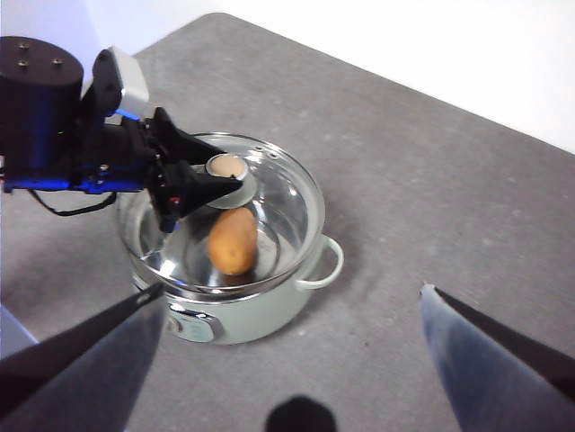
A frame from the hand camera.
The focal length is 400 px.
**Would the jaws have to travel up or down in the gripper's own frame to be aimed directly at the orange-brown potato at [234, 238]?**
It's down in the gripper's frame.

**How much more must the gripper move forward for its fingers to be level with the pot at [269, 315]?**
279 mm ahead.

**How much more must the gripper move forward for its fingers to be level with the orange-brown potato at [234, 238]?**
340 mm ahead.

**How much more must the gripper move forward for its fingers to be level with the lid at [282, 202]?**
395 mm ahead.

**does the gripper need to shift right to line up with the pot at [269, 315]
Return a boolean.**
false

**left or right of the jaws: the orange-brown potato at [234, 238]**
Left, I think.

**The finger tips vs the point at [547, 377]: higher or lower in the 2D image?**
The finger tips are higher in the 2D image.

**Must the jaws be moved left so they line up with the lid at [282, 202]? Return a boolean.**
true

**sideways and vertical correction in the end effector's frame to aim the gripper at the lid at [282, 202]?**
Go 15 mm to the left and 109 mm down.

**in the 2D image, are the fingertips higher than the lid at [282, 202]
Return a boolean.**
False.

